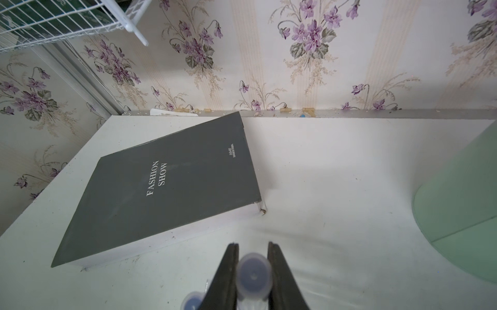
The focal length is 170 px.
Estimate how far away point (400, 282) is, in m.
0.174
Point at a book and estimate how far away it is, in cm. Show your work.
Position in the image: (166, 185)
Edges: (72, 218), (250, 153)
Size in the image = sqrt((250 - 72)^2 + (218 - 153)^2) = 189 px
True size ≈ 26.9 cm
Depth = focal length * true size / size in the image = 170 * 26.9 / 189 = 24.2 cm
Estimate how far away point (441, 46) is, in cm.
25.0
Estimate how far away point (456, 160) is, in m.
0.162
